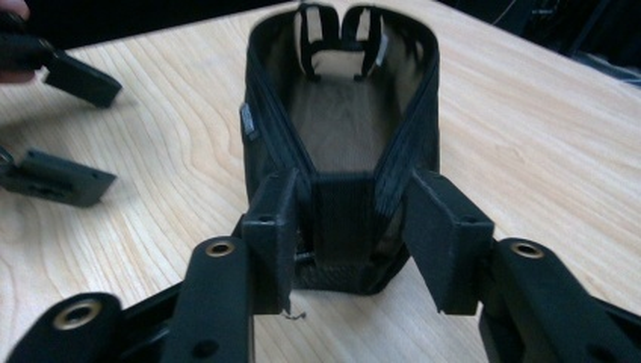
[request] Tell me if the spot at [118, 97] is farther away than the spot at [354, 300].
[reply] Yes.
[request] Tell me if the spot at [490, 304] is farther away than the spot at [537, 103].
[reply] No.
[request] What's the range from the camera to the spot at [35, 123]? I need it in metres.
[reply] About 0.230 m.
